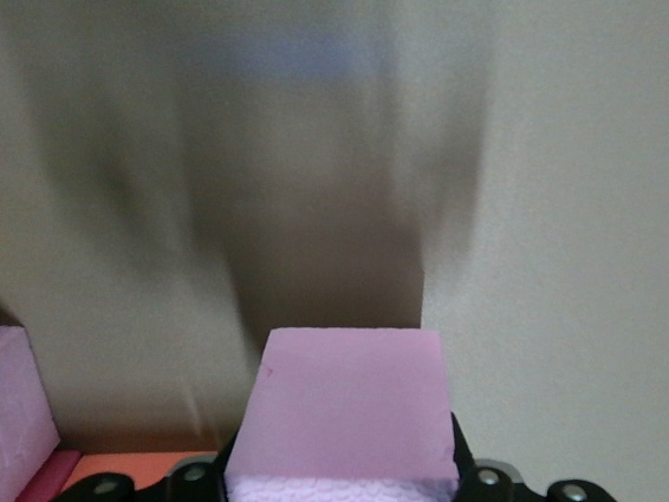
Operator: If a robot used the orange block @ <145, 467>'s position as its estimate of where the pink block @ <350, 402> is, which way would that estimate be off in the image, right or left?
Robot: Left
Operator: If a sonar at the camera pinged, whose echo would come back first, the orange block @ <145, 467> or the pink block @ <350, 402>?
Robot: The pink block
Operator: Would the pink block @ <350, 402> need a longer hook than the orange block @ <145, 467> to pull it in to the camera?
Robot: No
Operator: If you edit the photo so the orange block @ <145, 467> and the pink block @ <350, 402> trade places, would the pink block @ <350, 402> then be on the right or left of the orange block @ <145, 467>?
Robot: Left
